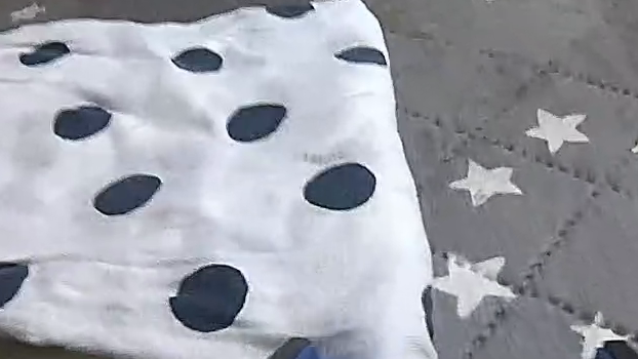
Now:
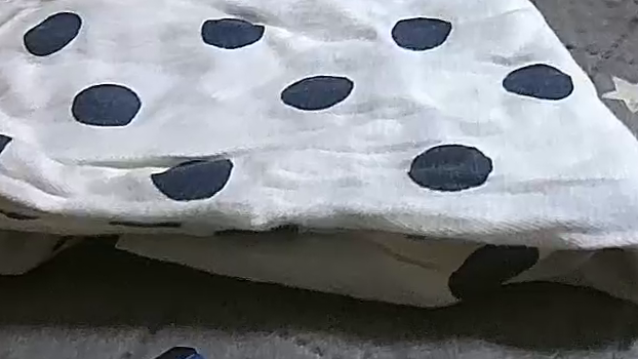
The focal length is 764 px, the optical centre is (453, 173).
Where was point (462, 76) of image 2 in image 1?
[263, 179]
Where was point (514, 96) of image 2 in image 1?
[305, 206]
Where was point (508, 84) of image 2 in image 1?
[308, 189]
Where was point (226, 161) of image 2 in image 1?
[24, 268]
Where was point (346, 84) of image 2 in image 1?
[154, 186]
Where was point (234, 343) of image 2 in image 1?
out of view
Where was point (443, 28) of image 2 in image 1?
[279, 115]
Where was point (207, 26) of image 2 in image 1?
[61, 115]
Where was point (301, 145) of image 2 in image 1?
[89, 255]
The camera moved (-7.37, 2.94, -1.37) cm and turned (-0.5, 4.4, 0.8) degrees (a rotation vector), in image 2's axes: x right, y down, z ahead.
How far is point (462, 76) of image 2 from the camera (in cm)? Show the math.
Same point in image 1: (263, 179)
Lens distortion: small
Without the rotation = (263, 179) rotated by (0.5, -4.4, -0.8) degrees = (199, 176)
Parallax in x = 199 - 462 = -263 px
Pixels from centre = 199 - 453 = -254 px
Depth = (focal length * move right - pixels from centre * move ahead) / parallax = (764 * (-7.37) - (-254) * (-1.37)) / (-263) = (-5630.68 - 347.98) / (-263) = -5978.66 / (-263) = 22.7 cm
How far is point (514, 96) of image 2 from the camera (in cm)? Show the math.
Same point in image 1: (305, 206)
Lens distortion: small
Without the rotation = (305, 206) rotated by (0.5, -4.4, -0.8) degrees = (244, 202)
Parallax in x = 244 - 514 = -270 px
Pixels from centre = 244 - 453 = -209 px
Depth = (focal length * move right - pixels from centre * move ahead) / parallax = (764 * (-7.37) - (-209) * (-1.37)) / (-270) = (-5630.68 - 286.33) / (-270) = -5917.01 / (-270) = 21.9 cm
